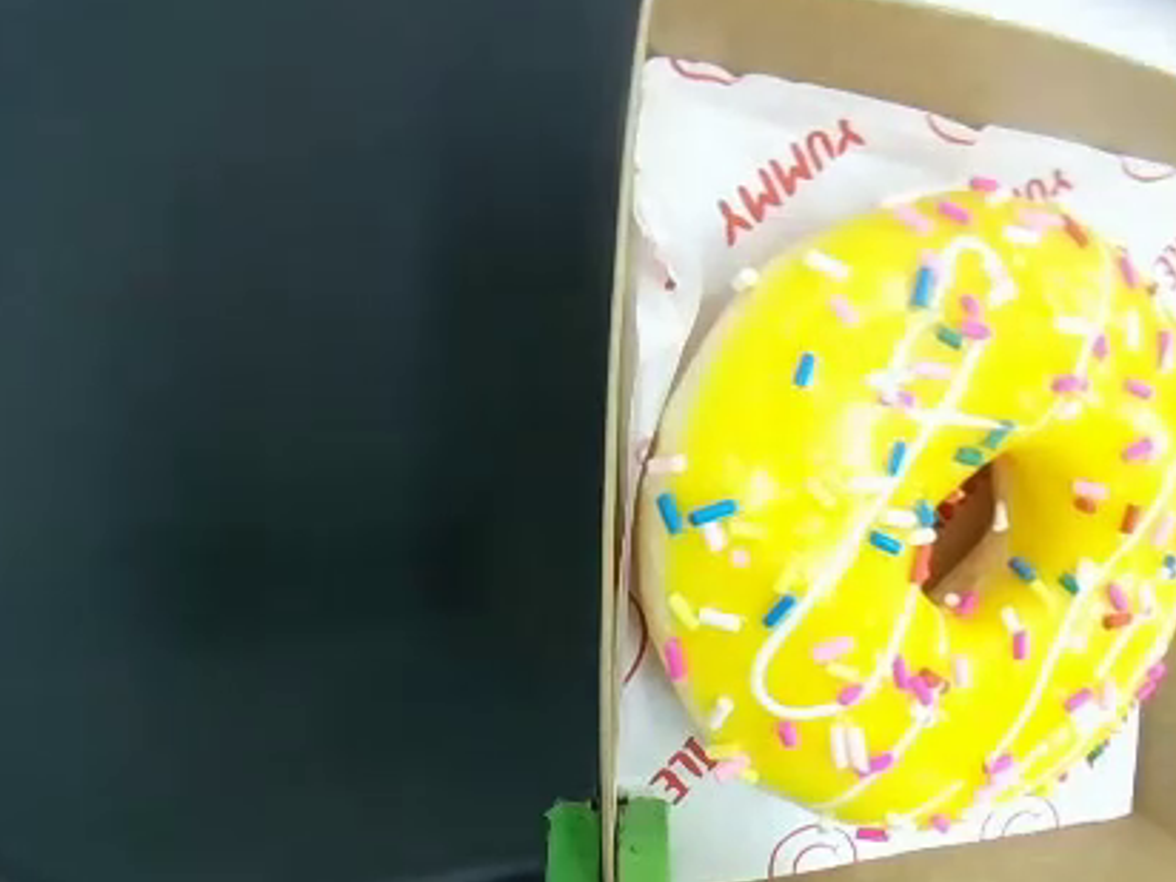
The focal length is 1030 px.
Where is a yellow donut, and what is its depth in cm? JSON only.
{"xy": [957, 335], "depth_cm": 10.7}
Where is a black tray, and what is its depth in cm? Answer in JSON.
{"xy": [204, 149], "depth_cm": 20.3}
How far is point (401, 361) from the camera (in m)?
0.229
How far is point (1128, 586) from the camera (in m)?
0.127
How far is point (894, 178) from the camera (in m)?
0.133
